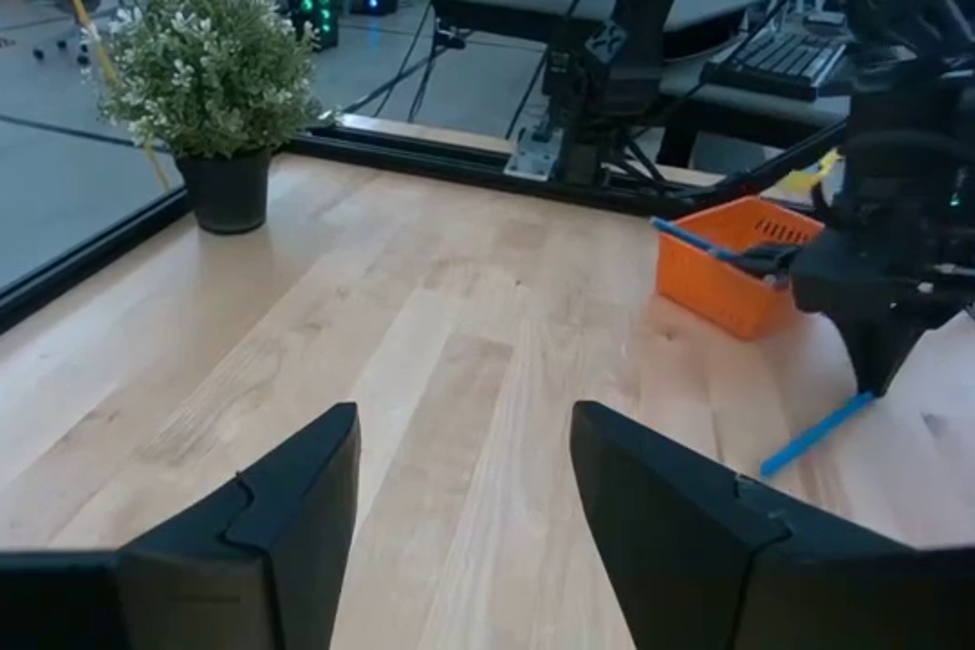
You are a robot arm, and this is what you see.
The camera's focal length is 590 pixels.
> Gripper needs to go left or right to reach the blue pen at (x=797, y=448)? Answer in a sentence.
Horizontally, the blue pen at (x=797, y=448) is offset from the gripper to the right.
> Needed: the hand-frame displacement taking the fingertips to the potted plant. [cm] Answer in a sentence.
I can touch the potted plant with my fingertips by moving 16.7 centimetres left, 7.1 centimetres up and 37.0 centimetres forward.
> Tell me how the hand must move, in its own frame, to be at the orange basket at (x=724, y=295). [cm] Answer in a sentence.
The TCP reaches the orange basket at (x=724, y=295) after a tool-frame translation of 23.0 centimetres right, 7.5 centimetres down and 34.5 centimetres forward.
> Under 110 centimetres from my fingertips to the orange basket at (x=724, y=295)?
yes
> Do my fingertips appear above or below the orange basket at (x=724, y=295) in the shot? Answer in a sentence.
In the shot, the fingertips are below the orange basket at (x=724, y=295).
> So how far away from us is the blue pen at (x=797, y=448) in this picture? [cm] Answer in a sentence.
Judging by eye, the blue pen at (x=797, y=448) is 36.5 centimetres from the camera.
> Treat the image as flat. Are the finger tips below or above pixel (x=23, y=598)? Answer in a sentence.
The finger tips appear above pixel (x=23, y=598) in the image.
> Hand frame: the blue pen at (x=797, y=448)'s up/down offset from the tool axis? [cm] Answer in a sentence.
In the tool frame, the up-or-down offset from the tool line to the blue pen at (x=797, y=448) is 13.9 centimetres down.
